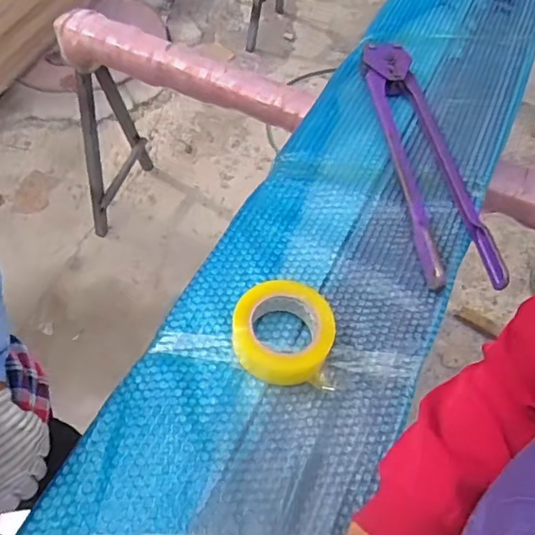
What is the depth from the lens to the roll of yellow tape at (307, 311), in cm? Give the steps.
Edge pixels: (284, 279), (284, 386)
True span across the view ≈ 12.8 cm
Span in pixels = 386 - 279 = 107 px
Focal length ≈ 550 px
Depth = focal length × true span / span in pixels = 550 × 12.8 / 107 = 65.8 cm
